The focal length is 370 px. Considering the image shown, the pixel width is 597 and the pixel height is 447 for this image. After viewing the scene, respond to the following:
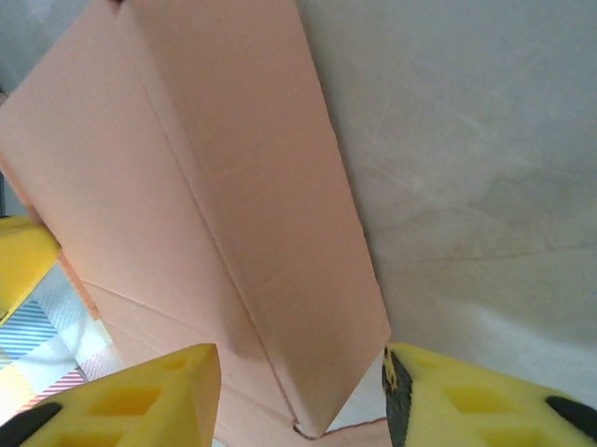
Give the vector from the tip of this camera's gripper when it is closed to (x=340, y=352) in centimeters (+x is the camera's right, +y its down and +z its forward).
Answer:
(1.1, -0.1, 0.5)

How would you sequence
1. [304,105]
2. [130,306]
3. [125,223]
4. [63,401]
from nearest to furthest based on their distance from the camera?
1. [63,401]
2. [304,105]
3. [125,223]
4. [130,306]

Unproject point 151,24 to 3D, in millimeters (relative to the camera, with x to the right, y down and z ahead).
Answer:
(-24, -34, 61)

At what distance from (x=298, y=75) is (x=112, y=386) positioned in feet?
0.247

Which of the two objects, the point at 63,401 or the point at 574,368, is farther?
the point at 574,368

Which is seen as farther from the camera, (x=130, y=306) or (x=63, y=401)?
(x=130, y=306)

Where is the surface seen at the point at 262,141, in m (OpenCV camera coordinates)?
(-0.007, -0.018, 0.078)

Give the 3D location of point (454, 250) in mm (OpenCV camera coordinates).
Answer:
(40, 6, 90)

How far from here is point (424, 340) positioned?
11.0 cm

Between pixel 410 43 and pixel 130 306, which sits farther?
pixel 130 306

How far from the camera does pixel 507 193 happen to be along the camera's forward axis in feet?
0.249

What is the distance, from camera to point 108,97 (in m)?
0.079

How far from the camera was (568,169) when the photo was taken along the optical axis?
6.8 centimetres

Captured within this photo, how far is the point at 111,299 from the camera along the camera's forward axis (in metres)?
0.168

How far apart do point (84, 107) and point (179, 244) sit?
0.041 m

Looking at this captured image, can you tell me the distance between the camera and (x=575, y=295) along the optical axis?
77 mm

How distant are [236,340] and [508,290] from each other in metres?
0.068

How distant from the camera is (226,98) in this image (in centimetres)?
7.1

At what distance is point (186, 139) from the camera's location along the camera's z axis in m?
0.068

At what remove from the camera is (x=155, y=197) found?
89mm

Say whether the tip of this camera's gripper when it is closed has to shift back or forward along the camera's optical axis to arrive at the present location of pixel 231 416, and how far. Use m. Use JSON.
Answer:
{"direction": "forward", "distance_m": 0.036}

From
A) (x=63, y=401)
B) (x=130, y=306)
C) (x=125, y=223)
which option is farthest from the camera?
(x=130, y=306)

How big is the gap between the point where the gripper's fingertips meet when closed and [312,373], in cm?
0.4

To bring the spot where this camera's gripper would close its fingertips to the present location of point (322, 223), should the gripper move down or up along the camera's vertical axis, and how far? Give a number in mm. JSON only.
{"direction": "up", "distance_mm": 35}

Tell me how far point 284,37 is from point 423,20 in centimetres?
2.8

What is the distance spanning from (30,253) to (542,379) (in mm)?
198

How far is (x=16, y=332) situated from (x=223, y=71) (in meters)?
0.796
